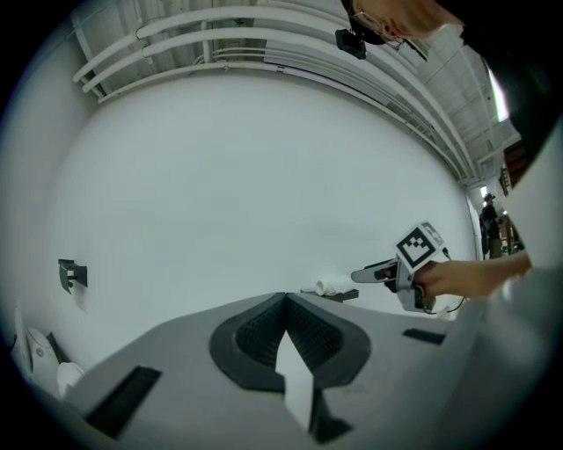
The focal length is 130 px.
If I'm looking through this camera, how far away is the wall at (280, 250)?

The depth is 41.8 centimeters.

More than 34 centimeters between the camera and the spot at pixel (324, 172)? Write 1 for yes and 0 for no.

1

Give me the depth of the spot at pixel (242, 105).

Its depth is about 55.4 centimeters.

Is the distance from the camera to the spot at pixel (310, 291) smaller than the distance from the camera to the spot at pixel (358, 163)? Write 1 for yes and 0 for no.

1

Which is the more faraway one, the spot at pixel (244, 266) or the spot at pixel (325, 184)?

Farther: the spot at pixel (325, 184)

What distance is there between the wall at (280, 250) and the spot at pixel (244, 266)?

About 12.2 centimeters.

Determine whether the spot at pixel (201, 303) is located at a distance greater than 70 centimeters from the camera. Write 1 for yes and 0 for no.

0

